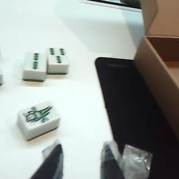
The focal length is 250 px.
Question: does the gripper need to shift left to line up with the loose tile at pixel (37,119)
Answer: yes

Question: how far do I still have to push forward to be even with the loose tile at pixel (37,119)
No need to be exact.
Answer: 16 cm

